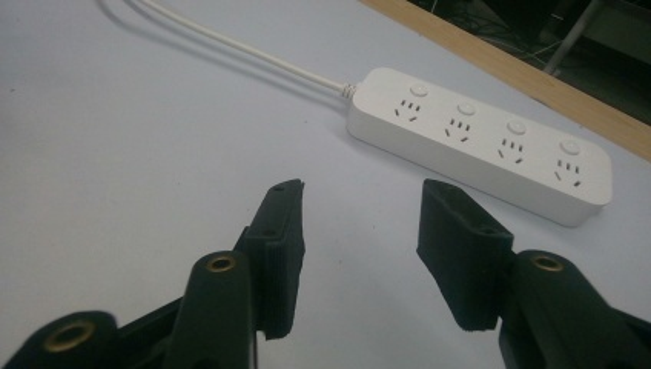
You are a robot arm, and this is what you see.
Query: Range to the strip at 479,142 (cm)? Leave out the unit.
Result: 25.1
Query: Range to the point at 134,166 (cm)? Leave out the unit.
Result: 24.6
Query: Range to the point at 473,125 (cm)? Leave out the unit.
Result: 26.2
Query: Range to the point at 125,285 (cm)? Leave out the unit.
Result: 19.5
